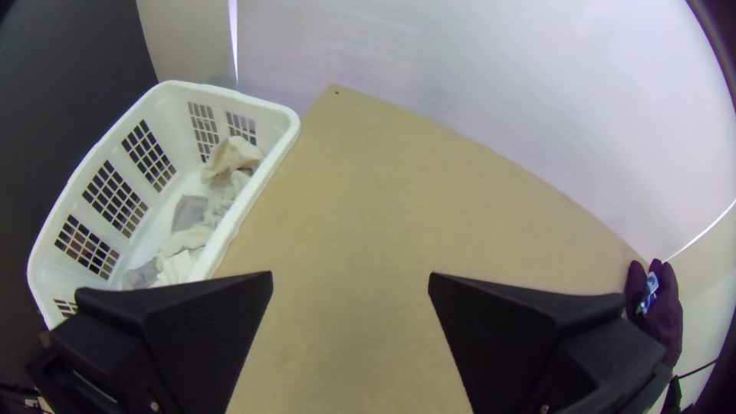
The camera is separated from the spot at (363, 378) by 257mm.
The camera is separated from the spot at (305, 238) by 333mm.
The camera is separated from the spot at (300, 106) by 739mm.
The camera is separated from the spot at (470, 331) by 75mm.
The camera is separated from the spot at (287, 285) by 299mm.
The camera is separated from the spot at (289, 376) by 247mm.
